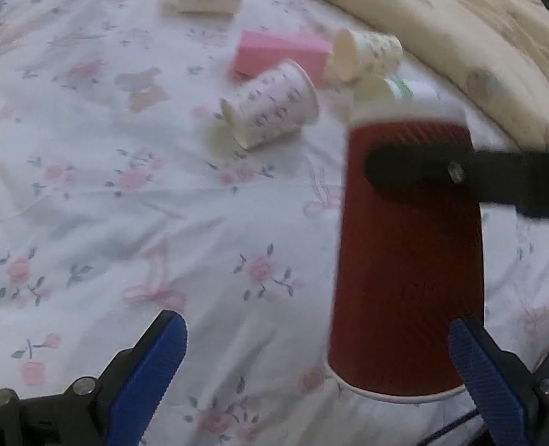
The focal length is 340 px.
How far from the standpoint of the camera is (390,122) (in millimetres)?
132

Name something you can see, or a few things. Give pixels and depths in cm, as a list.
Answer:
- floral bed sheet [108, 222]: 23.9 cm

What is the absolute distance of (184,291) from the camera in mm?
231

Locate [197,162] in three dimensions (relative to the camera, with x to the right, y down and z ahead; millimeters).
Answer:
(-67, -52, 281)

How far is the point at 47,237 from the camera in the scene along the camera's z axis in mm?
217

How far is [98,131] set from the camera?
0.267 meters

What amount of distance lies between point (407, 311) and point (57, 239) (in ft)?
0.799

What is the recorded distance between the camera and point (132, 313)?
21.3cm

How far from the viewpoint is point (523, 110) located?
0.370 meters

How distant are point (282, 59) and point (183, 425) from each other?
33.0cm

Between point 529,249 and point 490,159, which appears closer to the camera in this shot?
point 490,159

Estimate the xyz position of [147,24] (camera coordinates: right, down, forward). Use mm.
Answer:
(-166, -243, 342)

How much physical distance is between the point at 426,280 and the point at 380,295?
0.020 m

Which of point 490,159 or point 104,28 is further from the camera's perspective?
point 104,28

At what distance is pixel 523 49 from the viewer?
48.1 centimetres

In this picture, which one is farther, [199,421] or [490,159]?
[199,421]

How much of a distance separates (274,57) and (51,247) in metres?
0.270

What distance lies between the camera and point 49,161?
0.784 ft
